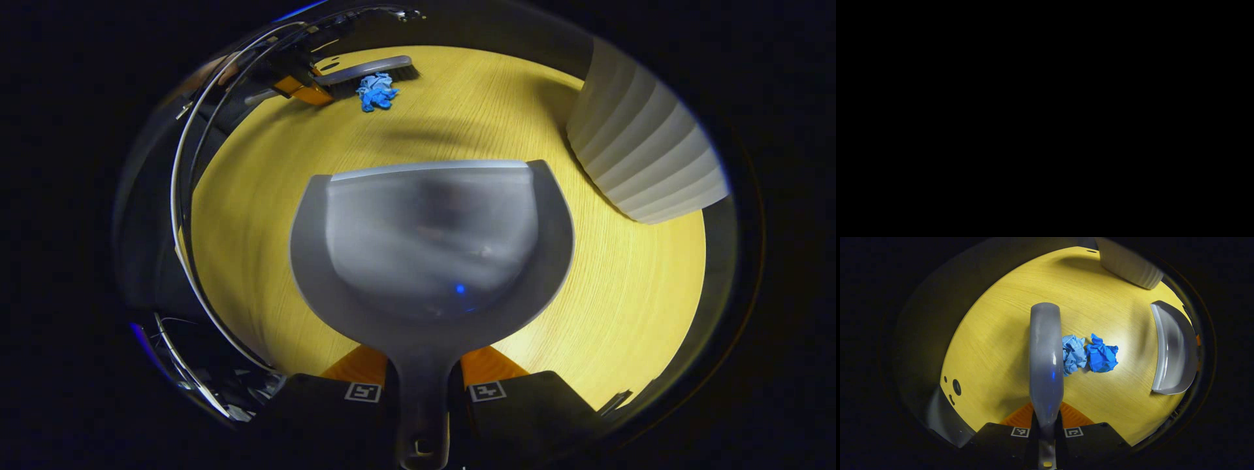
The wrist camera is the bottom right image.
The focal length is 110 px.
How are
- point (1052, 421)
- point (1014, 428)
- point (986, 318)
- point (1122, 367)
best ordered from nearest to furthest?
point (1014, 428) < point (1052, 421) < point (1122, 367) < point (986, 318)

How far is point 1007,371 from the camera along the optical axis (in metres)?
0.16

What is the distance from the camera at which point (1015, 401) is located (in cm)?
15.2

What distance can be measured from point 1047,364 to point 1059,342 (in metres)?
0.03

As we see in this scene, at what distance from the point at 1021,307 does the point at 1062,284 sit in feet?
0.33

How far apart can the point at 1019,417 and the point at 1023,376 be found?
7.5cm

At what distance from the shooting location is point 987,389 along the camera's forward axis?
16.5 cm

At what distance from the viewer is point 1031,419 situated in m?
0.09

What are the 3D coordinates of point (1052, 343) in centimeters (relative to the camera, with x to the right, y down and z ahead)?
(0.6, -1.4, 10.8)

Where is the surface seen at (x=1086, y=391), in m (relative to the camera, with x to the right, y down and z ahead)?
(0.057, 0.058, 0.133)

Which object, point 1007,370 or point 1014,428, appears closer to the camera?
point 1014,428

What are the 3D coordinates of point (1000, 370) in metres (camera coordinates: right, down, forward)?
(-0.080, 0.030, 0.163)

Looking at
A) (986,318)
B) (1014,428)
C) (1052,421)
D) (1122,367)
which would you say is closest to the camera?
(1014,428)

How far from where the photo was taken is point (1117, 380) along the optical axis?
0.412 feet

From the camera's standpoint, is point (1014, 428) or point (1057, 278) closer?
point (1014, 428)

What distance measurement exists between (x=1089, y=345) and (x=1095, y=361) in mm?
26

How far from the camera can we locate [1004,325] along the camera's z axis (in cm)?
17.2

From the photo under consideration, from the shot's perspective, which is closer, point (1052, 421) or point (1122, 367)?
point (1052, 421)

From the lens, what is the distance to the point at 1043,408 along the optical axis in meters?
0.09

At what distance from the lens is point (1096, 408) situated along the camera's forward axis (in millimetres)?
126

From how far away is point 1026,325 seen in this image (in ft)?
0.54

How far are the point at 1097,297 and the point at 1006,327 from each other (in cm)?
17.9

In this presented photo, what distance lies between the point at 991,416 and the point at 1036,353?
186 millimetres
